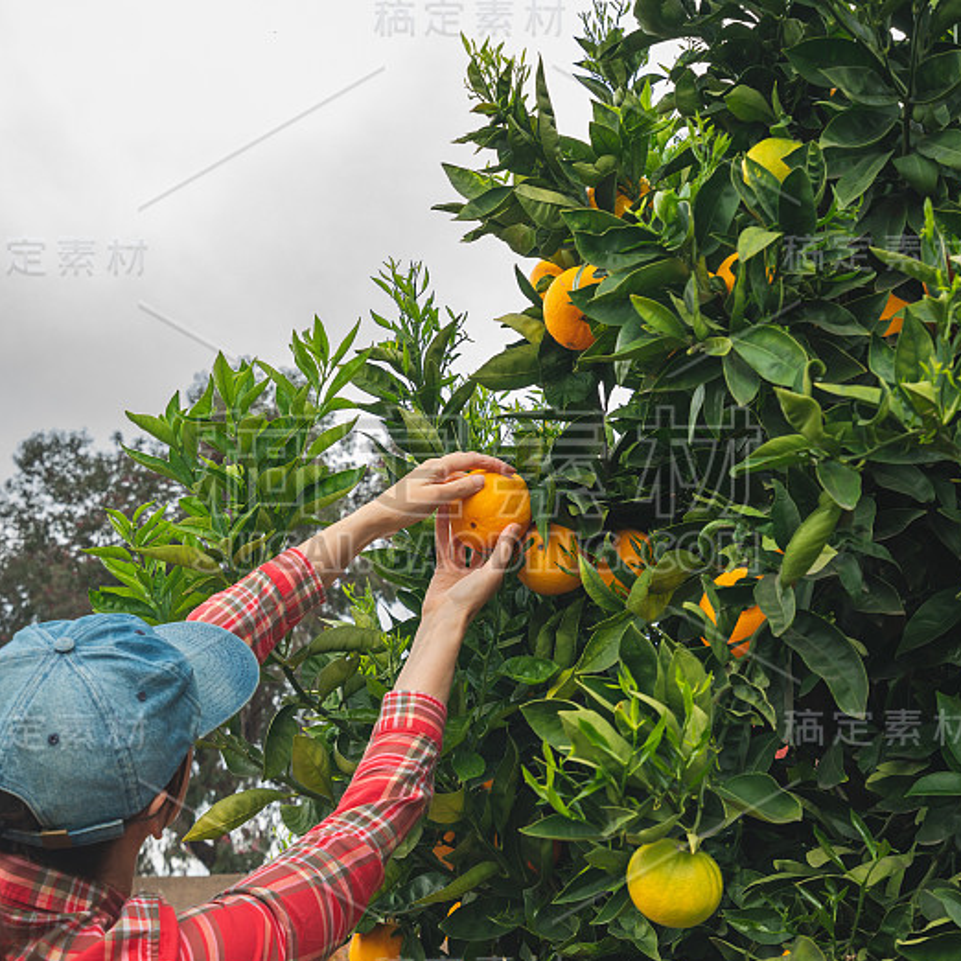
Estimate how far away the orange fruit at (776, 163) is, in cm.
96.0
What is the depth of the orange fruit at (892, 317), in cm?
97.6
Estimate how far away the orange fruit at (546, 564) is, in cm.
108.2
